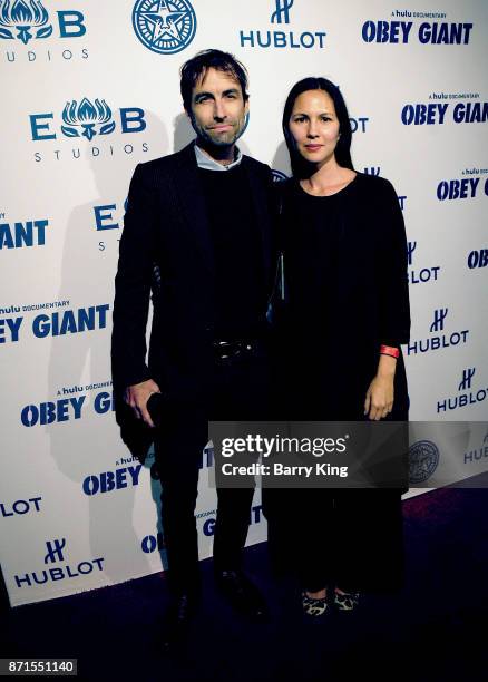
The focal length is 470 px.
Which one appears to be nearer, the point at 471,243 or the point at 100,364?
the point at 100,364

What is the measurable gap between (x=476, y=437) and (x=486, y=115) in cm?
198

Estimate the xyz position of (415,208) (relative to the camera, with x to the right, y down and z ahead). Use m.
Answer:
(0.94, -0.72, 2.59)

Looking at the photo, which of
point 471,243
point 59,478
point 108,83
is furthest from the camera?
point 471,243

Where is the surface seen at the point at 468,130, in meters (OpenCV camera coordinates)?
(1.24, -1.16, 2.61)

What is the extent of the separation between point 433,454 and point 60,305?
241cm

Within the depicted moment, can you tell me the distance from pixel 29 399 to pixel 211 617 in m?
1.35

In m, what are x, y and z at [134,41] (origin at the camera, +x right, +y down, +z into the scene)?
(-0.45, -1.22, 1.93)

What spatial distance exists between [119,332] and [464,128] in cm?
217

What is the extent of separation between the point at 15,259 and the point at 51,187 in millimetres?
341

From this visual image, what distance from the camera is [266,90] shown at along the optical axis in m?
2.14

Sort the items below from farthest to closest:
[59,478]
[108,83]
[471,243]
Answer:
[471,243], [59,478], [108,83]

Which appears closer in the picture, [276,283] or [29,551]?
[276,283]

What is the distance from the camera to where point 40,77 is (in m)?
1.88

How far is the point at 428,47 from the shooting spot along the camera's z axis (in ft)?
7.88

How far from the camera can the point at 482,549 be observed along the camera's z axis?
8.32 ft

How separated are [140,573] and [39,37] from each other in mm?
2604

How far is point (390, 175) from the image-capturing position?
8.15ft

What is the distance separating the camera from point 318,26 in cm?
216

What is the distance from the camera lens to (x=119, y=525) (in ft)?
8.25

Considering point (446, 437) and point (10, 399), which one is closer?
point (10, 399)

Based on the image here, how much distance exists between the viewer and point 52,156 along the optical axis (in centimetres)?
195

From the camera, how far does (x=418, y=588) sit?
234cm
